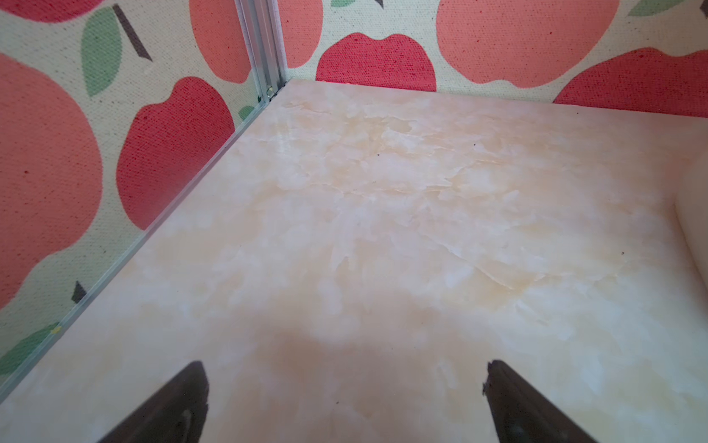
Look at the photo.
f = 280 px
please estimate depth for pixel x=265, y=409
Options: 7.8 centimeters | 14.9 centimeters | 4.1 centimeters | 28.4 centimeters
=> 14.9 centimeters
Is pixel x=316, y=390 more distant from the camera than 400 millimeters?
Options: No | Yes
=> No
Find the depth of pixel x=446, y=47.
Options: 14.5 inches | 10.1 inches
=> 14.5 inches
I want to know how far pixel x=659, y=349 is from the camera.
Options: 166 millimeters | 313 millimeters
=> 166 millimeters
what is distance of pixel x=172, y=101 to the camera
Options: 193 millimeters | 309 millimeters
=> 309 millimeters
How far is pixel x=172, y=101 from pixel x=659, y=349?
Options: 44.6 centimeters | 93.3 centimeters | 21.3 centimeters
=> 44.6 centimeters
